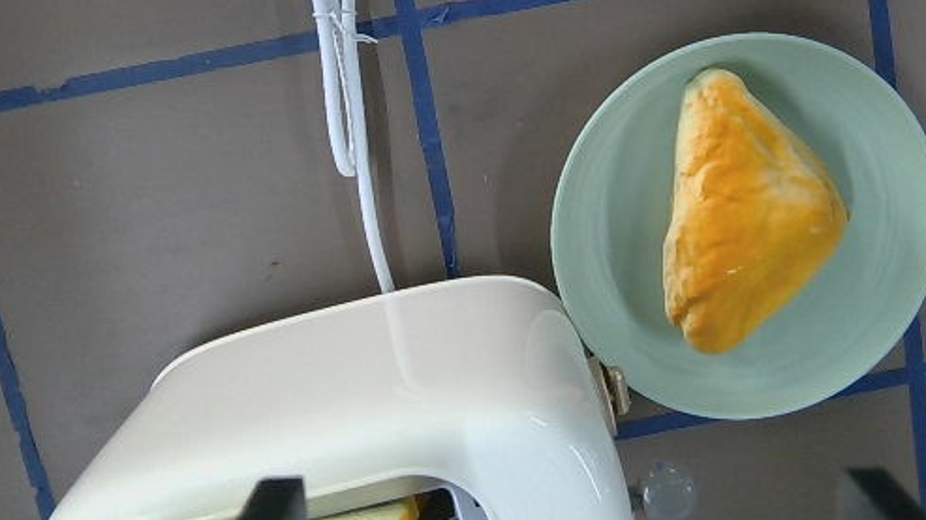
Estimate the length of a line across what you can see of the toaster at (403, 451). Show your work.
Actual size: about 20.7 cm
Edges: (100, 451), (615, 451)
Apparent size = 615 - 100 = 515 px
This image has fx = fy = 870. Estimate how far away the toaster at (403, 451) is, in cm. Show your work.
Depth = focal length * actual size / apparent size = 870 * 20.7 / 515 = 35.0 cm
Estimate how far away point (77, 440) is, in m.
0.47
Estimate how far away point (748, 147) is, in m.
0.42
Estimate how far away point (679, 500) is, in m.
0.33
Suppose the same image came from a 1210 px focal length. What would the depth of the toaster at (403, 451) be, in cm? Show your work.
Depth = focal length * actual size / apparent size = 1210 * 20.7 / 515 = 48.6 cm
